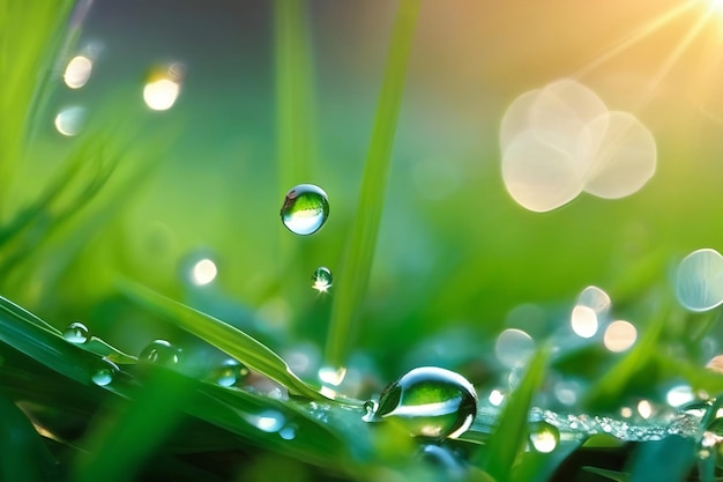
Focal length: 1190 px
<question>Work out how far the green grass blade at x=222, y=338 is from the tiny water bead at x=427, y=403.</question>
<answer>0.5 inches.</answer>
